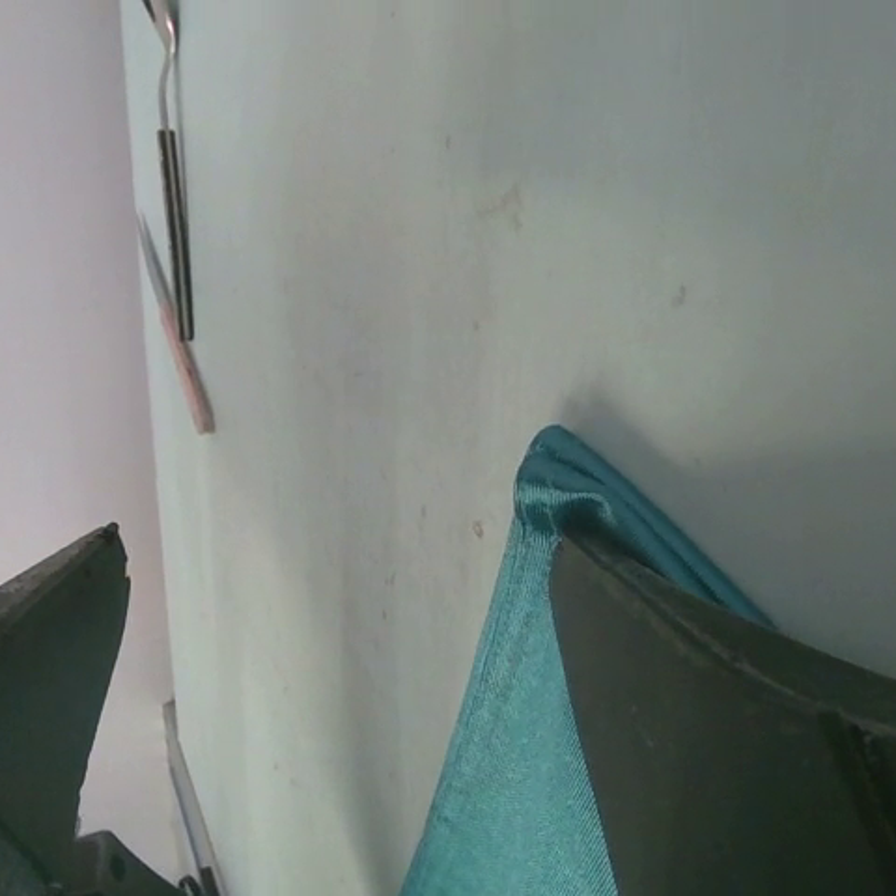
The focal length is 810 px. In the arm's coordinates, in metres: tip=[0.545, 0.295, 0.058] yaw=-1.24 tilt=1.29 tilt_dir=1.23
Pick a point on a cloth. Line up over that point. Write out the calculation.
Cloth: at (512, 835)
Going straight down, the gripper lands at: (510, 516)
Gap right in the picture ≈ 0.004 m
Gap up in the picture ≈ -0.074 m
Picture right, in the arm's axes = (cos(yaw), sin(yaw)) = (cos(-1.24), sin(-1.24)) = (0.325, -0.946)
Picture up, in the arm's axes = (-sin(yaw), cos(yaw)) = (0.946, 0.325)
Move = gap right × picture right + gap up × picture up = 0.004 × (0.325, -0.946) + (-0.074) × (0.946, 0.325) = (-0.069, -0.028) m
Goal = tip + move = (0.545, 0.295) + (-0.069, -0.028) = (0.476, 0.267) m
Distance to move = √((-0.069)² + (-0.028)²) = 0.074 m
Lined up before moving (within 0.02 m)? 0.074 ≥ 0.02, so no
